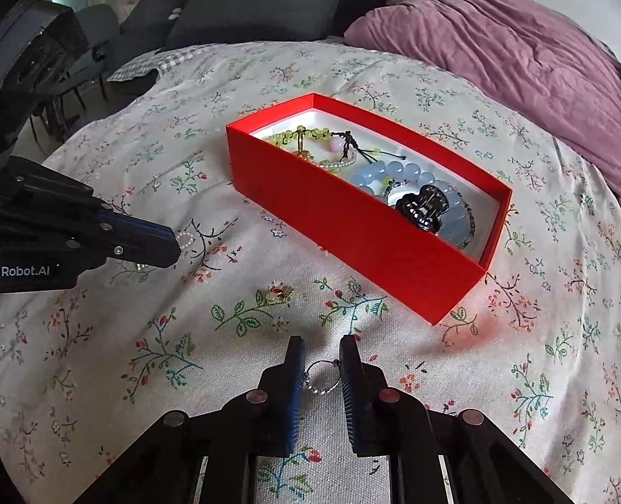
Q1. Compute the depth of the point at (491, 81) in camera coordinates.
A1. 0.398 m.

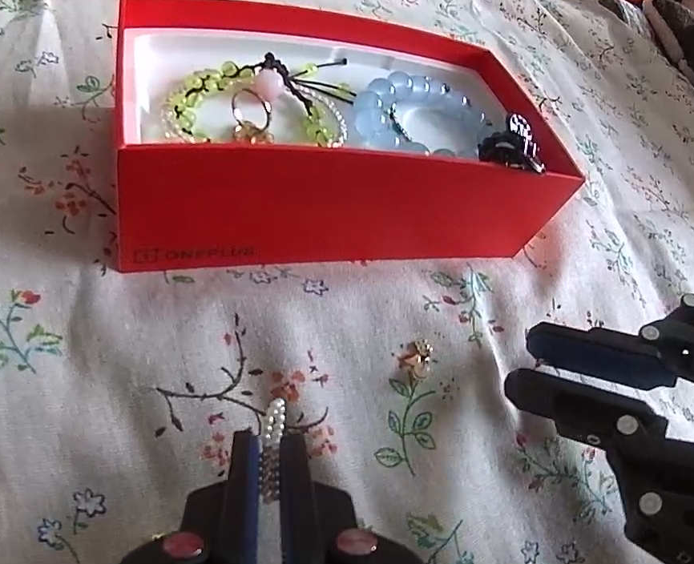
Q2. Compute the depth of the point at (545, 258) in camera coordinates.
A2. 0.234 m.

